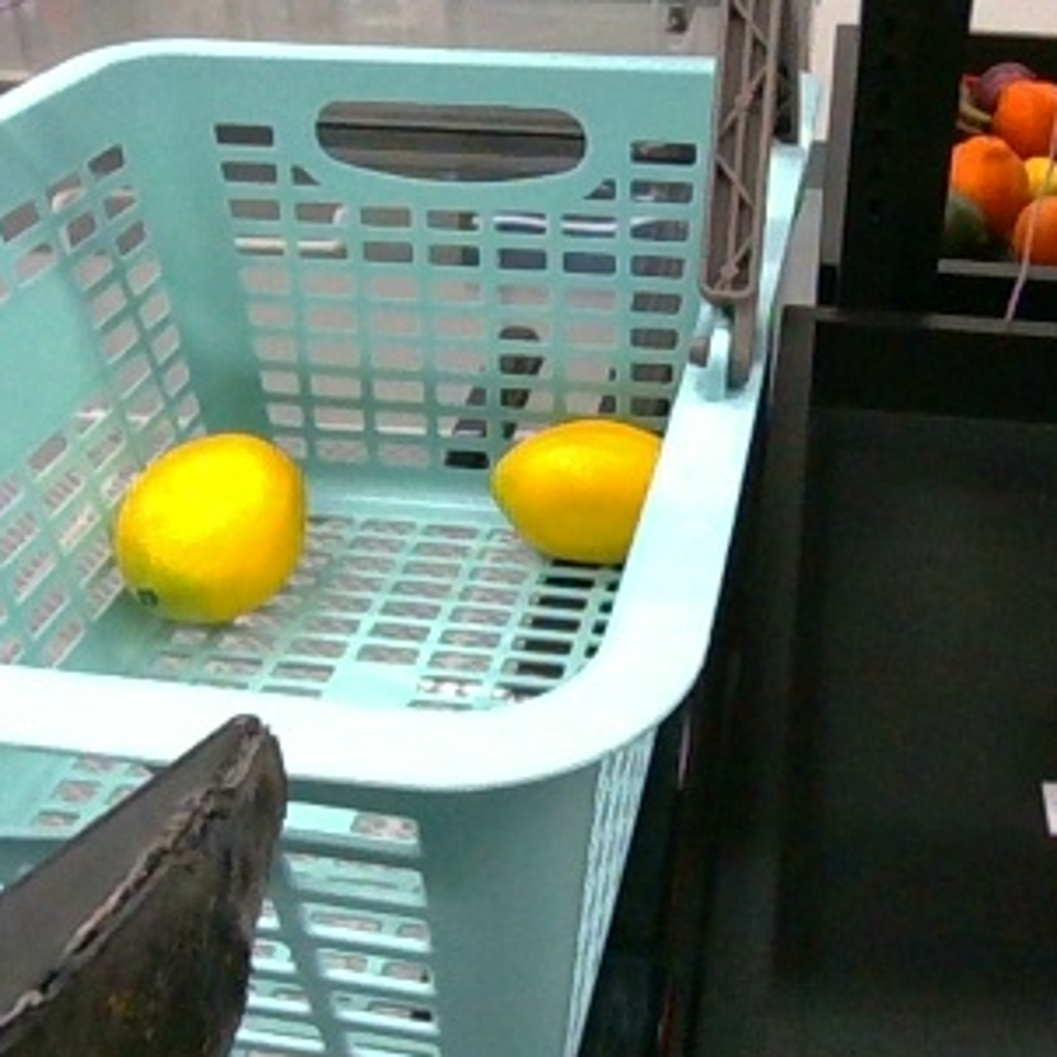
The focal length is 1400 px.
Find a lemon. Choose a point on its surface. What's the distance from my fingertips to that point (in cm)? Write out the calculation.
Where the fingertips would meet: at (830, 773), depth ≈ 10.2 cm
Lemon: at (208, 537), depth ≈ 49.2 cm
Ahead = object depth − fingertip depth = 49.2 − 10.2 = 39.0 cm
Right of the fingertips ≈ -18.5 cm
Down from the fingertips ≈ -0.1 cm
Total distance = √(ahead² + right² + down²) = √(39.0² + (-18.5)² + (-0.1)²) = 43.2 cm
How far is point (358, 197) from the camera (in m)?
0.545
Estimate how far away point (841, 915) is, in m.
0.620
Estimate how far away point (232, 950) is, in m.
0.092
